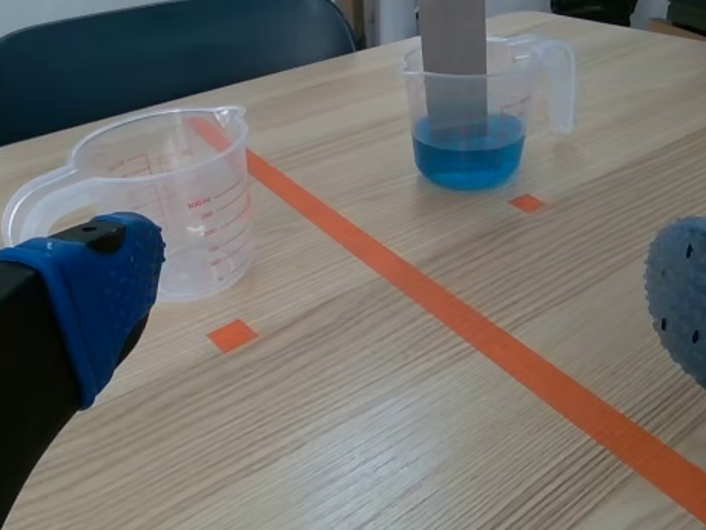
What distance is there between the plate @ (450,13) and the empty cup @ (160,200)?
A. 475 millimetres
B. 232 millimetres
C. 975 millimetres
B

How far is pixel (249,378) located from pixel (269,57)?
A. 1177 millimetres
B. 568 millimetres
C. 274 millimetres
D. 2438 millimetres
B

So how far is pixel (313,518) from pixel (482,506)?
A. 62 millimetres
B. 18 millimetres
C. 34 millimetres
A

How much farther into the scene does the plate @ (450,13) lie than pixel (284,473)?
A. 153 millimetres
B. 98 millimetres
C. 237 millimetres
A

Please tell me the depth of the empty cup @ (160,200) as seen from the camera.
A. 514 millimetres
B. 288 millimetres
B

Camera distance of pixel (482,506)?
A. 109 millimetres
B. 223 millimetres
B

